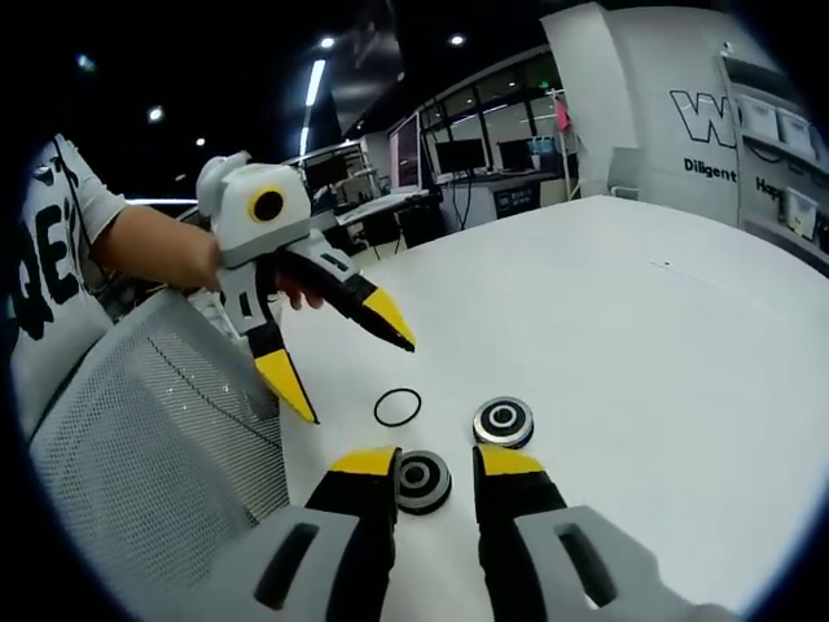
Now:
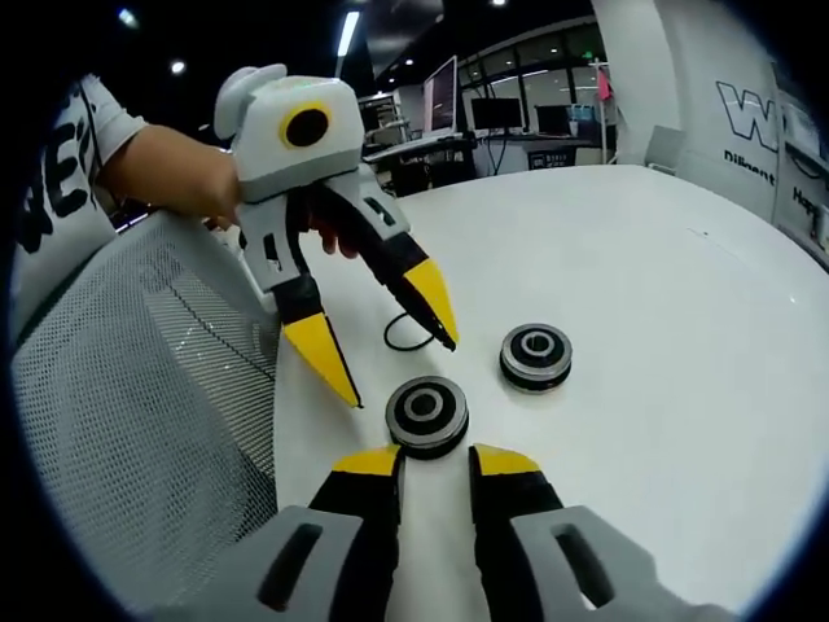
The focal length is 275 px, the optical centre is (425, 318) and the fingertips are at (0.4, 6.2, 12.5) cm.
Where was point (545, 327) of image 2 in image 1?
[510, 401]
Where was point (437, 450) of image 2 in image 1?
[428, 508]
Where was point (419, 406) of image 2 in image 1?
[411, 476]
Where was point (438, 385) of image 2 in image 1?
[425, 458]
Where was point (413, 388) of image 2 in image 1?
[405, 460]
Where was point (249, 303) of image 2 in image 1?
[246, 378]
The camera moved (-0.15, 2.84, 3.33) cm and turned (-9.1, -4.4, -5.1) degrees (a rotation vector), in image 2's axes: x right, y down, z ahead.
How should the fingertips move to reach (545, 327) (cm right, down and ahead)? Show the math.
In image 1: (510, 401)
Lens distortion: too large to triangulate
Depth ≈ 15.8 cm
Right of the camera ≈ 7.4 cm
Down from the camera ≈ 0.5 cm
From the fingertips = (right, down, depth) - fingertips = (7.4, 0.5, 15.8) - (0.4, 6.2, 12.5) = (7.0, -5.7, 3.3) cm
Between the fingers? no
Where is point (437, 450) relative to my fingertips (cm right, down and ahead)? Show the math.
In image 1: (428, 508)
Lens distortion: too large to triangulate
Depth ≈ 12.2 cm
Right of the camera ≈ 0.5 cm
Down from the camera ≈ 6.3 cm
From the fingertips = (right, down, depth) - fingertips = (0.5, 6.3, 12.2) - (0.4, 6.2, 12.5) = (0.1, 0.1, -0.3) cm
Between the fingers? yes
